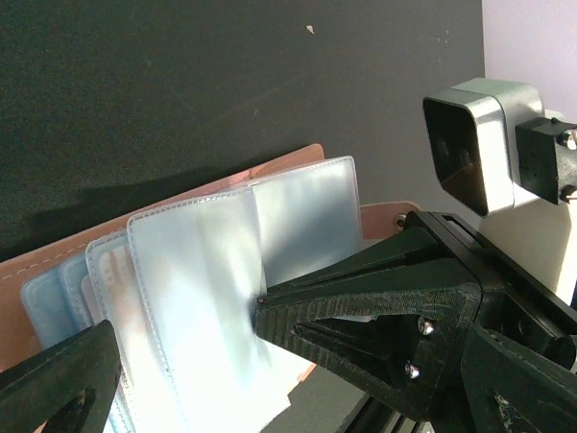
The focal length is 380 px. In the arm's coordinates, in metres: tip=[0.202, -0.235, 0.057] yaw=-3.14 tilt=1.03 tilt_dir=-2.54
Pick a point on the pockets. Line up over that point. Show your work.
Pockets: at (202, 273)
Going straight down, the gripper lands at: (194, 326)
Error right in the picture: about 0.002 m
Error up in the picture: about 0.017 m
Picture right, in the arm's axes = (cos(yaw), sin(yaw)) = (cos(-3.14), sin(-3.14)) = (-1.000, -0.002)
Picture up, in the arm's axes = (-sin(yaw), cos(yaw)) = (0.002, -1.000)
Move = error right * picture right + error up * picture up = 0.002 * (-1.000, -0.002) + 0.017 * (0.002, -1.000) = (-0.002, -0.017) m
New position = tip + move = (0.202, -0.235) + (-0.002, -0.017) = (0.200, -0.252) m
Distance to move = sqrt((-0.002)^2 + (-0.017)^2) = 0.017 m
Lined up before moving (within 0.02 m)? 0.017 < 0.02, so yes
